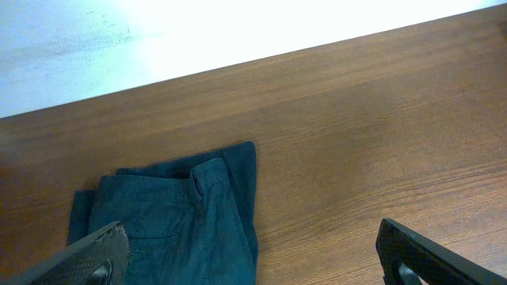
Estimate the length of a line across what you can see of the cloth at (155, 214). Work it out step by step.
True size ≈ 30.8 cm
Edges: (71, 217), (253, 212)
Size in the image = √((253 − 71)² + (217 − 212)²) = 182 px
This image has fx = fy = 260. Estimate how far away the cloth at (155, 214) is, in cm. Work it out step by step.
Distance = focal length × true size ÷ size in the image = 260 × 30.8 ÷ 182 = 44.0 cm
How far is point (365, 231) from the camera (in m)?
0.402
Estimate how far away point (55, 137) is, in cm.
53.5
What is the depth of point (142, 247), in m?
0.368
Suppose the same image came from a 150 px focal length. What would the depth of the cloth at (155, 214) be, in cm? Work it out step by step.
Distance = focal length × true size ÷ size in the image = 150 × 30.8 ÷ 182 = 25.4 cm
